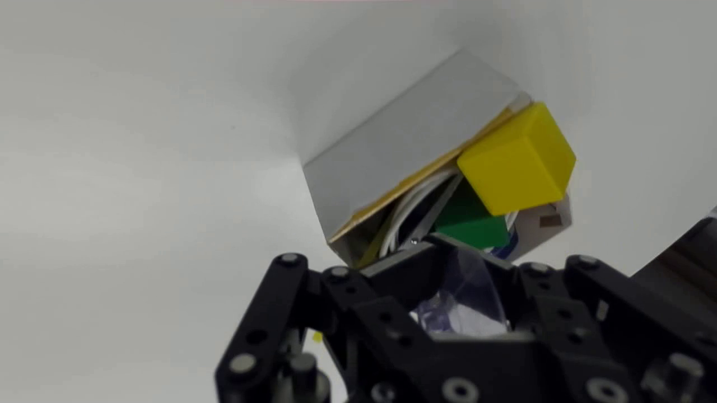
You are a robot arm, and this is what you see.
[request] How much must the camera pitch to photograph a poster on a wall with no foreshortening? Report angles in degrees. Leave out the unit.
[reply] 46
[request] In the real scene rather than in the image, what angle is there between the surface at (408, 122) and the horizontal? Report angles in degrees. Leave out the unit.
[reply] 88
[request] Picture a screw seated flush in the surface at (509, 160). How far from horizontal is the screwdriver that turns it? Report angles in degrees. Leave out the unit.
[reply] 45
